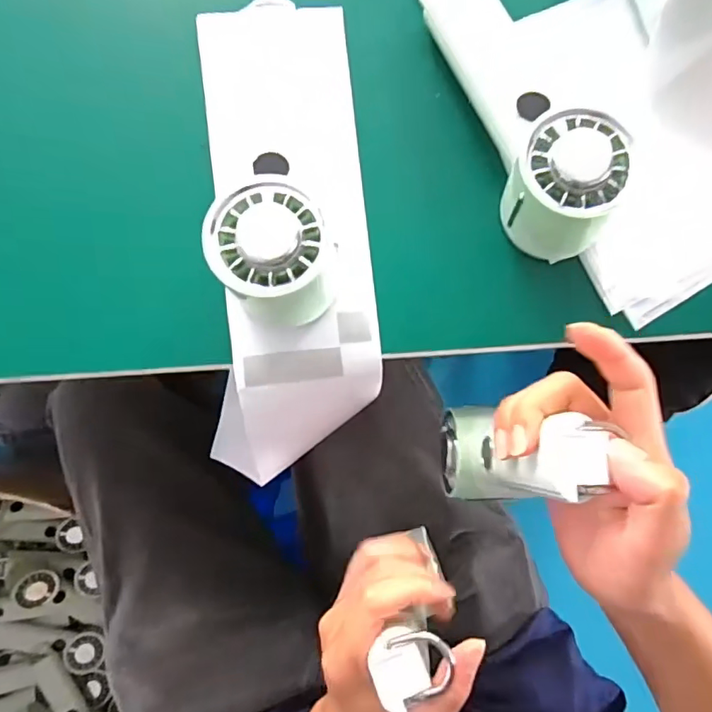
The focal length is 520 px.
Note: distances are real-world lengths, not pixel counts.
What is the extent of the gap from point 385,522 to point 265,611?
144 mm

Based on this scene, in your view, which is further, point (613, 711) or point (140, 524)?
point (140, 524)

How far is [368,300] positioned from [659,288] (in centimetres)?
18.4

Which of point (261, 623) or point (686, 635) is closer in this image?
point (686, 635)

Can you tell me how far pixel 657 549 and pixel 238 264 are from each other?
24.2 cm

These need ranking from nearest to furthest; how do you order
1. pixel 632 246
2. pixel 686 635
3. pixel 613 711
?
pixel 686 635
pixel 632 246
pixel 613 711

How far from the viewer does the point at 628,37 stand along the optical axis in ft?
1.007

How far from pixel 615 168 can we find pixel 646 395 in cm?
11.9

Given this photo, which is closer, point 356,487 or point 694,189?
point 694,189

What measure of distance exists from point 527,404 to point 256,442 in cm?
17.8

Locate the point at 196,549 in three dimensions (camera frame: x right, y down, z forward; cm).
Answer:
(-14.2, 17.6, 48.5)

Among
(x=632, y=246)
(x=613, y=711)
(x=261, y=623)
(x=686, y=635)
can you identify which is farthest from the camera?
(x=261, y=623)

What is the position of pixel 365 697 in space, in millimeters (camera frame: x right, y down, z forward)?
(6, 183, 277)

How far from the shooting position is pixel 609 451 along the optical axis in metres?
0.231

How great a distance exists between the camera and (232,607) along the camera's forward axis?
474 millimetres

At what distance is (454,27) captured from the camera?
0.309 meters

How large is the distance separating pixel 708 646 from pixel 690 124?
12.34 inches

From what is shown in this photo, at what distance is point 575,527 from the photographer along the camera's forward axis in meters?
0.277

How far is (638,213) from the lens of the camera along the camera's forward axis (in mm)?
321

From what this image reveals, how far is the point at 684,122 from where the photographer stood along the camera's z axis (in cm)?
32.5

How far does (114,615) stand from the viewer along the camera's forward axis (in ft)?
1.533

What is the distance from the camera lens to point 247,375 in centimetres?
32.5

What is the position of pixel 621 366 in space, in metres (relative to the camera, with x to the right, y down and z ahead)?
(0.125, 0.005, 0.238)
